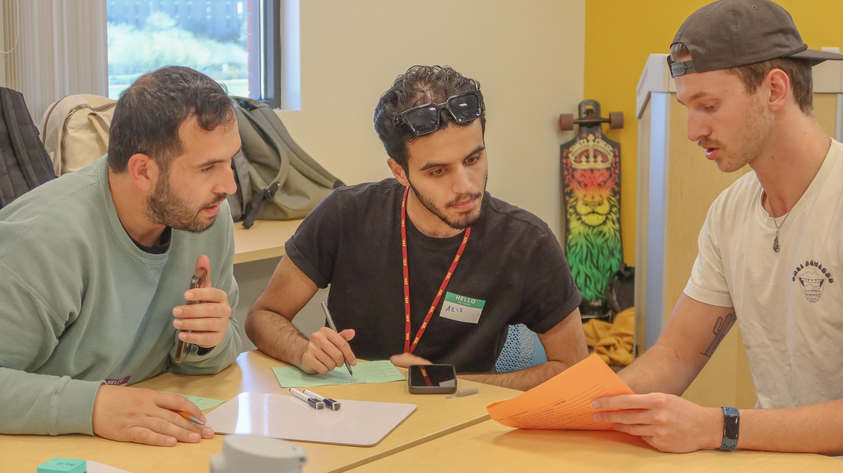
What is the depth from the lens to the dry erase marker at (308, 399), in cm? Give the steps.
Edges: (289, 390), (323, 408)
Physical span parallel to the image plane ≈ 7.1 cm
Span in the image = √((323 − 289)² + (408 − 390)²) = 38 px
Focal length ≈ 710 px
Distance = focal length × physical span ÷ span in the image = 710 × 7.1 ÷ 38 = 132.7 cm
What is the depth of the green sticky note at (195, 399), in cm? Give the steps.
Edges: (161, 392), (224, 402)
Physical span parallel to the image plane ≈ 11.6 cm
Span in the image = √((224 − 161)² + (402 − 392)²) = 64 px
Distance = focal length × physical span ÷ span in the image = 710 × 11.6 ÷ 64 = 128.7 cm
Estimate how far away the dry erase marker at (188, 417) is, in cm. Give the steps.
Edges: (174, 410), (204, 425)
Physical span parallel to the image plane ≈ 5.6 cm
Span in the image = √((204 − 174)² + (425 − 410)²) = 34 px
Distance = focal length × physical span ÷ span in the image = 710 × 5.6 ÷ 34 = 116.9 cm
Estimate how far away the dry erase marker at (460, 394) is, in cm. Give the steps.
Edges: (445, 396), (478, 391)
Physical span parallel to the image plane ≈ 6.3 cm
Span in the image = √((478 − 445)² + (396 − 391)²) = 33 px
Distance = focal length × physical span ÷ span in the image = 710 × 6.3 ÷ 33 = 135.5 cm
